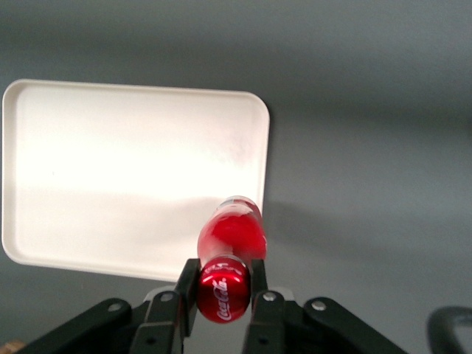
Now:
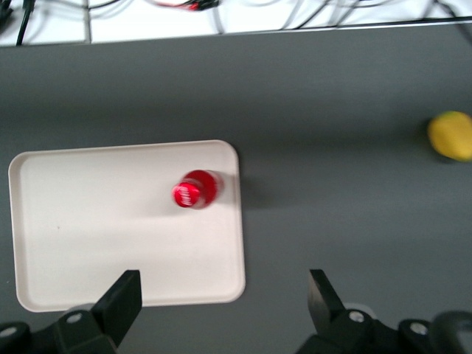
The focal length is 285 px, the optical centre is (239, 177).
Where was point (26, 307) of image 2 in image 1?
[11, 256]
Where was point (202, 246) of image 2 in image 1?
hidden
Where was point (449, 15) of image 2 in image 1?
out of view
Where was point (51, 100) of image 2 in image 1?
[58, 21]
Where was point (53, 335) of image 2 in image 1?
on the gripper
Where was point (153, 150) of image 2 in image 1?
[171, 97]
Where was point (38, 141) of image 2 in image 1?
[39, 70]
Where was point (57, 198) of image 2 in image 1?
[54, 139]
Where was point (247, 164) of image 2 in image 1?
[281, 128]
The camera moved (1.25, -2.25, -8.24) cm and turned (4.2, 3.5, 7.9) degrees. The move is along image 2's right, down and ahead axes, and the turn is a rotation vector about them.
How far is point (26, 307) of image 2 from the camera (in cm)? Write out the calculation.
In image 1: (11, 256)
Lens distortion: small
With the camera's turn undone = (11, 256) rotated by (-4.2, -3.5, -7.9) degrees = (-10, 319)
Shift in x = -10 - 26 = -36 px
Pixels from centre = -10 - 239 = -249 px
Depth = (focal length * move right - pixels from centre * move ahead) / shift = (285 * 1.25 - (-249) * (-8.24)) / (-36) = (356.25 - 2051.76) / (-36) = -1695.51 / (-36) = 47.1 cm
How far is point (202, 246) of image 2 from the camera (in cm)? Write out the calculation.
In image 1: hidden, so can't triangulate
Depth by eye ≈ 47.4 cm
